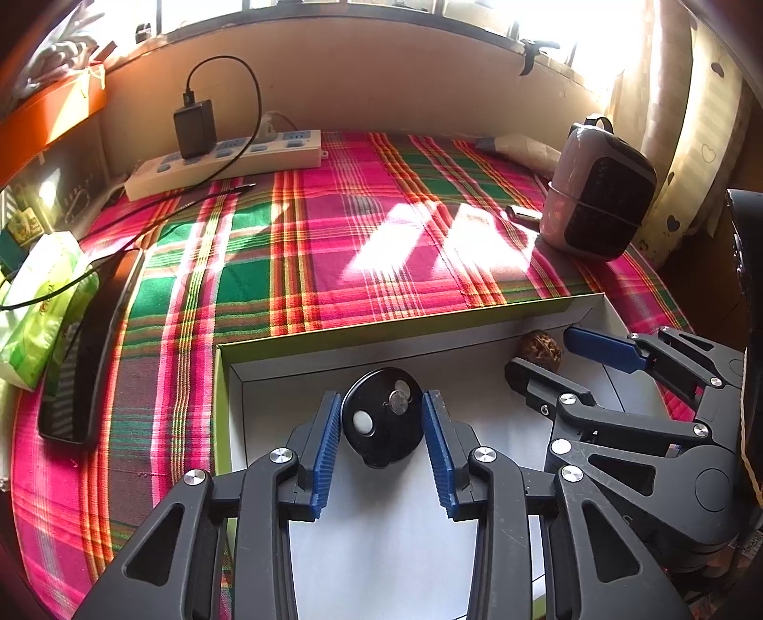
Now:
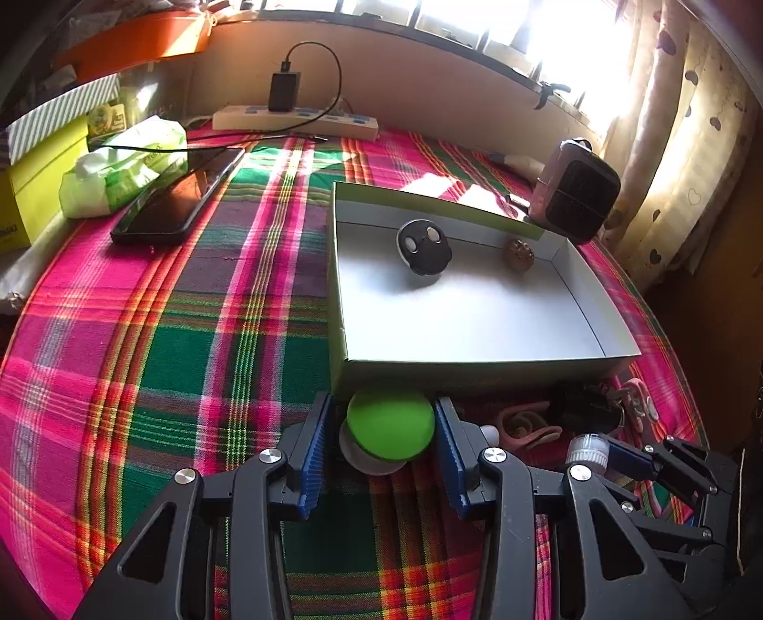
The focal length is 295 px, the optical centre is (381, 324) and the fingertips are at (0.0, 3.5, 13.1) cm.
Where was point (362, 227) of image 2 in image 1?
[286, 382]
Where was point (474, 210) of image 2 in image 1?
[463, 310]
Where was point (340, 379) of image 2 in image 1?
out of view
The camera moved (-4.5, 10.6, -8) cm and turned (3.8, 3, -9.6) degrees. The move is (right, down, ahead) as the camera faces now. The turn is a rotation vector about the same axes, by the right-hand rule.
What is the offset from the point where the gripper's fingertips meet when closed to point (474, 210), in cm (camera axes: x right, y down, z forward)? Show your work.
In image 1: (463, 310)
Lens distortion: too large to triangulate
Depth ≈ 22.4 cm
Right of the camera ≈ 7.7 cm
Down from the camera ≈ -9.5 cm
Offset = (right, down, depth) − fingertips = (7.7, -9.5, 22.4) − (0.0, 3.5, 13.1) = (7.7, -13.0, 9.3) cm
Is that point where the fingertips would close? no
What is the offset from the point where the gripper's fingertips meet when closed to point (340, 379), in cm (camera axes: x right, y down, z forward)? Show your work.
In image 1: out of view, so can't triangulate
Depth ≈ 11.2 cm
Right of the camera = (x − centre x) × depth / focal length = (340 − 381) × 11.2 / 295 = -1.6 cm
Down from the camera = (y − centre y) × depth / focal length = (379 − 324) × 11.2 / 295 = 2.1 cm
Offset = (right, down, depth) − fingertips = (-1.6, 2.1, 11.2) − (0.0, 3.5, 13.1) = (-1.6, -1.4, -1.9) cm
Is that point where the fingertips would close? maybe
